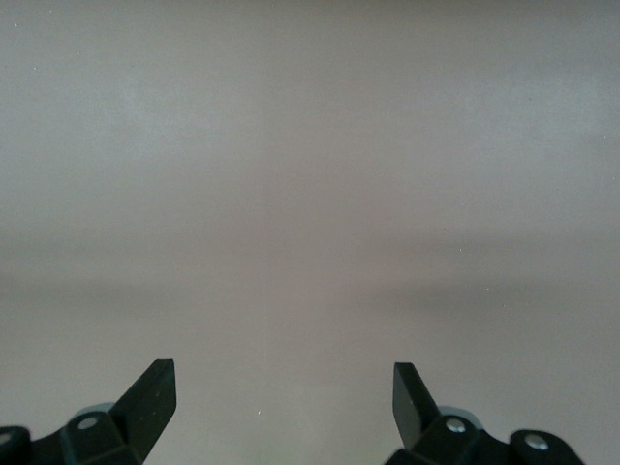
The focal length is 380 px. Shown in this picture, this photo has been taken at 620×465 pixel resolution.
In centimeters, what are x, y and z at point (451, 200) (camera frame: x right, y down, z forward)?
(20.9, -5.1, 56.2)

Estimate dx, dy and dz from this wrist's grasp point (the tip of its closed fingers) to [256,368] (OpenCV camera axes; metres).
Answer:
(-0.081, 0.159, 0.444)

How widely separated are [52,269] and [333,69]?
522mm

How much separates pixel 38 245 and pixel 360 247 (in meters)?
0.49

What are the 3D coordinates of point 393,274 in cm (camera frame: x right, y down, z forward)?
(12.6, 6.3, 58.2)

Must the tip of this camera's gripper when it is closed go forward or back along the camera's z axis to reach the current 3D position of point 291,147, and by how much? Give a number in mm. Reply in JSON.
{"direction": "forward", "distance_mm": 383}

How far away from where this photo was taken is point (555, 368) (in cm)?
60.7

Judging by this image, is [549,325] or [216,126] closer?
[216,126]

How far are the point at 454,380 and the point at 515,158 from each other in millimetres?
364

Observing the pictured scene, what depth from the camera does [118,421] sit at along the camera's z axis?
11.4 centimetres

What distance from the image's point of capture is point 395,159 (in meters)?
0.55

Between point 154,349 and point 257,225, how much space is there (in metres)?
0.27

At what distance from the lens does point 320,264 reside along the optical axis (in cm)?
57.8

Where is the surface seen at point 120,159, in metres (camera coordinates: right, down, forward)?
(-0.282, -0.110, 0.548)

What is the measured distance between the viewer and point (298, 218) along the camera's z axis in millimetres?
565

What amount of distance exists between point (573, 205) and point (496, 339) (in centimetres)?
23.7

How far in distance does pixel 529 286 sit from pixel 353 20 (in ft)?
1.57

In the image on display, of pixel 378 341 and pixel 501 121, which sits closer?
pixel 501 121

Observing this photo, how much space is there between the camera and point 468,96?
0.54m

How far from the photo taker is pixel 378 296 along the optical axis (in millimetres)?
588

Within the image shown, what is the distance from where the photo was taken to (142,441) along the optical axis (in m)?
0.12

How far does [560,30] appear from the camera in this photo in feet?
1.70

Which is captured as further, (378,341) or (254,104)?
(378,341)

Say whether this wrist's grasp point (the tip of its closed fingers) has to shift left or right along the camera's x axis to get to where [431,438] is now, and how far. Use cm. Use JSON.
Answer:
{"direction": "right", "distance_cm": 4.3}

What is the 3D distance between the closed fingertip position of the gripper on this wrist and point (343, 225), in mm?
415
